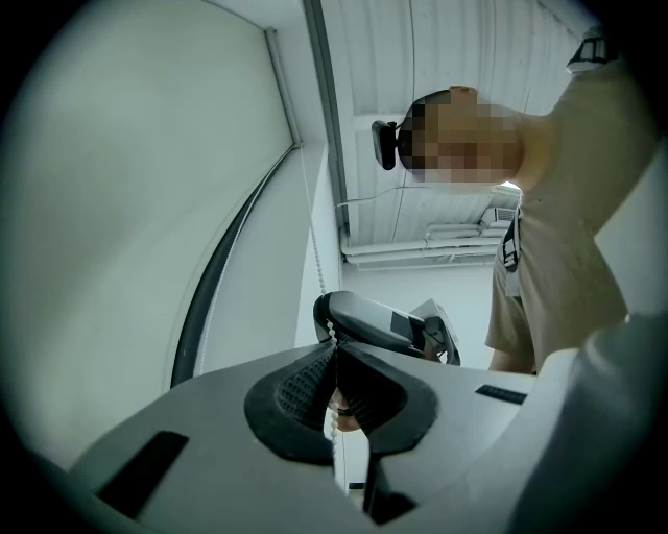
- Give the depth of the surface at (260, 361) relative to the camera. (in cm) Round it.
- 7 centimetres.
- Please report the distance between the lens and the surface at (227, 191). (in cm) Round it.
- 38 centimetres.
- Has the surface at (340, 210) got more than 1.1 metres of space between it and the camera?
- Yes.
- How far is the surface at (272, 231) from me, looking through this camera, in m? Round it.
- 0.44 metres.
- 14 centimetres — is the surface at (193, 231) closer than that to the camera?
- No.
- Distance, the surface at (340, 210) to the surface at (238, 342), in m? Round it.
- 1.75 metres.
